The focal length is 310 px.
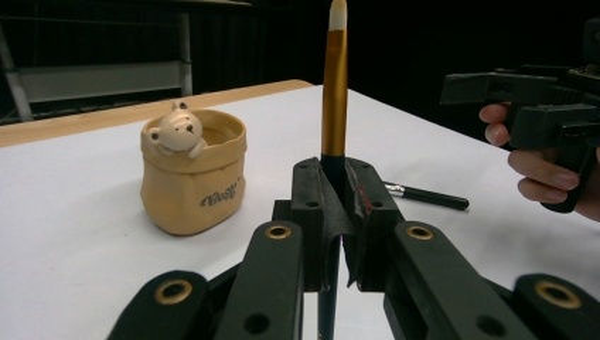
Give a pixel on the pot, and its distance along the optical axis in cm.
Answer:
(193,173), 21.7 cm

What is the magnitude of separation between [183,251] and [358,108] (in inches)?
16.76

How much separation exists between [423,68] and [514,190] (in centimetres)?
83.9

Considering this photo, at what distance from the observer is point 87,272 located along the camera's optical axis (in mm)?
205

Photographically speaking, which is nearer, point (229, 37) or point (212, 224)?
point (212, 224)

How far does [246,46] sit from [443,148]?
2.12m

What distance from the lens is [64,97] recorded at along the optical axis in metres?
1.39

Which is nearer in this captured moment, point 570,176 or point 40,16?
point 570,176

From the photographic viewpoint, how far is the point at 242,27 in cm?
218.8

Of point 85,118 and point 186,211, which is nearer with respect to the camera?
point 186,211

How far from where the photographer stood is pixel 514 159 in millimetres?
269

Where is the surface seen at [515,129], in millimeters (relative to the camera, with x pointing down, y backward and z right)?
(-24, -180, 127)

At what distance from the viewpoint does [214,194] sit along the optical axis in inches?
9.29

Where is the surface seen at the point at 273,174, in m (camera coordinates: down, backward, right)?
(0.005, -0.341, -0.030)

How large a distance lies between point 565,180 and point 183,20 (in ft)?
5.70

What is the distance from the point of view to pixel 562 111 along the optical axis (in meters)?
0.17

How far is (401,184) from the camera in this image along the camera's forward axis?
36.2 centimetres

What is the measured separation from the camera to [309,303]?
0.21 metres
